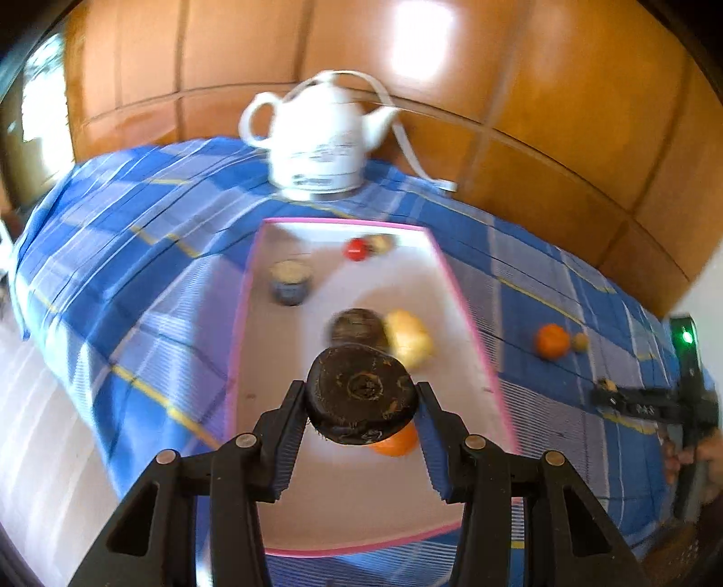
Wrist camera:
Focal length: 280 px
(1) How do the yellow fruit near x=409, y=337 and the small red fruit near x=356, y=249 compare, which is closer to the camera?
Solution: yellow fruit
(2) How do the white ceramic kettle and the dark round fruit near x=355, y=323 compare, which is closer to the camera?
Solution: dark round fruit
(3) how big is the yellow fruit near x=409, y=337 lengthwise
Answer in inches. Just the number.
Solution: 1.8
